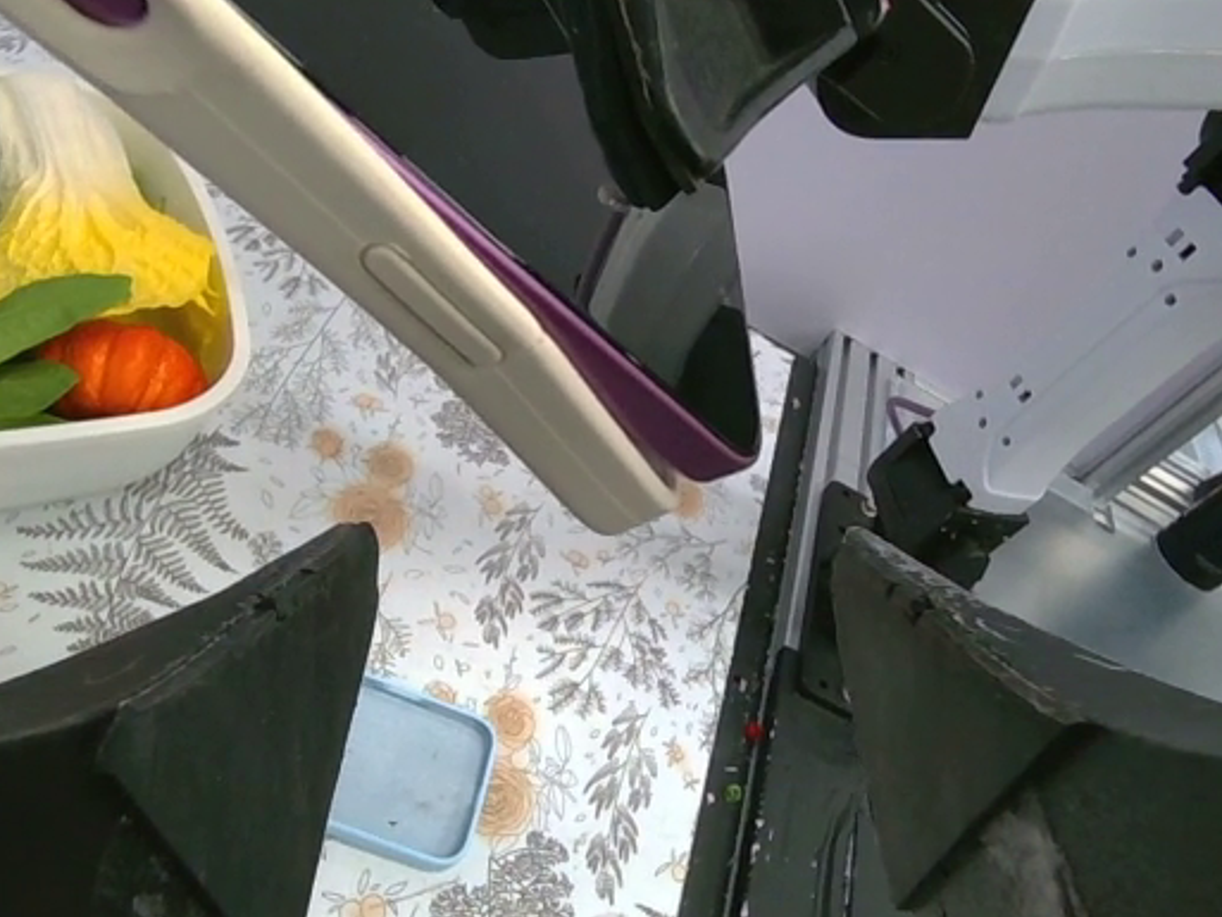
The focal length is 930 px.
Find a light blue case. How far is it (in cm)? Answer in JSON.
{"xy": [420, 753], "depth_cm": 45.4}
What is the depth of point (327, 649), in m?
0.124
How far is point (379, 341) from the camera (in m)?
0.630
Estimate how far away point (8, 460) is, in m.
0.400
